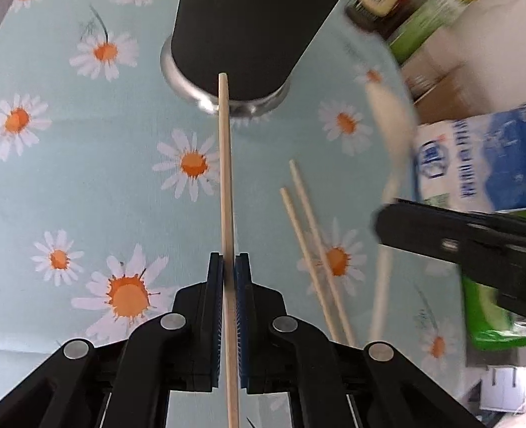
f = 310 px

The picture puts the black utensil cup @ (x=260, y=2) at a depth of 14.4 centimeters.
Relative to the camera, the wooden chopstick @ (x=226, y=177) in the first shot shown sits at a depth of 13.2 centimeters.
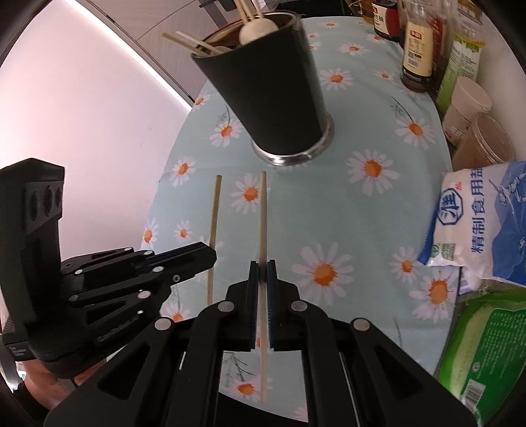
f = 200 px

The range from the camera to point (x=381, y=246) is 18.1 centimeters.
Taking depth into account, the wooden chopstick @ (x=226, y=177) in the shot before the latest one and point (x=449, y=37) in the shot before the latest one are 33.3 centimeters apart.
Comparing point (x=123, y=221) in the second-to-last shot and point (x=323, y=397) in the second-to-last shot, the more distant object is point (x=123, y=221) in the second-to-last shot.
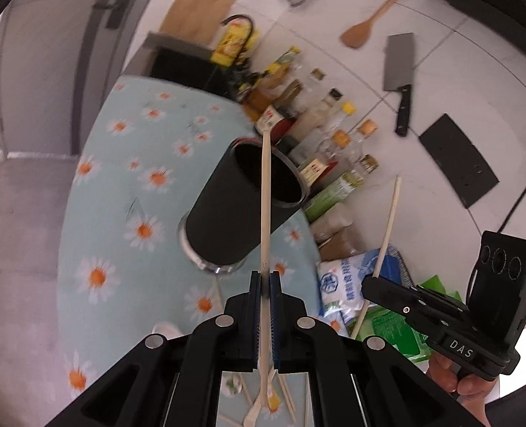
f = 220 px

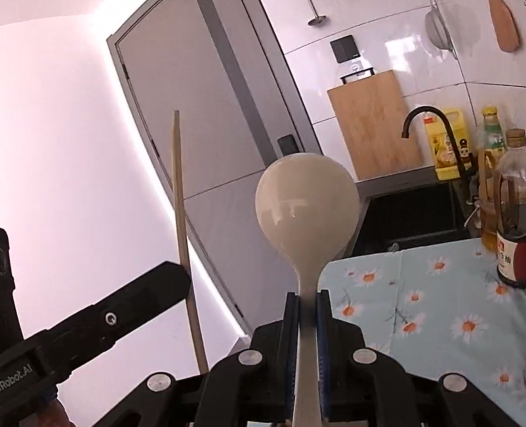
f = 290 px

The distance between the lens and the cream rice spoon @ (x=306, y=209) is 12.1 centimeters.
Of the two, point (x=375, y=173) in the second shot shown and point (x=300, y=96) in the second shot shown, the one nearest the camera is point (x=300, y=96) in the second shot shown.
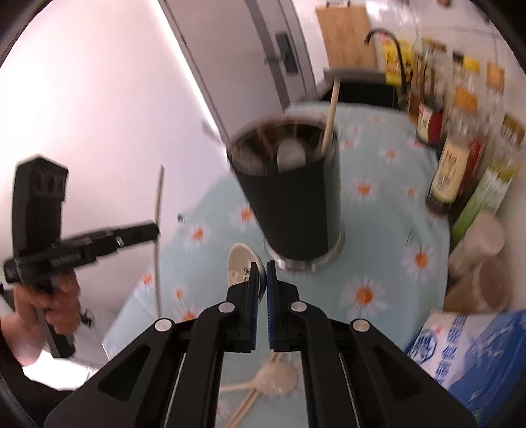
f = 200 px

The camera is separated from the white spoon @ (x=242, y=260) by 13.5 centimeters.
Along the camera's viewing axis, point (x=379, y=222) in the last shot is 26.5 centimeters out.
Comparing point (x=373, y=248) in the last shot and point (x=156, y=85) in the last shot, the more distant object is point (x=156, y=85) in the last shot.
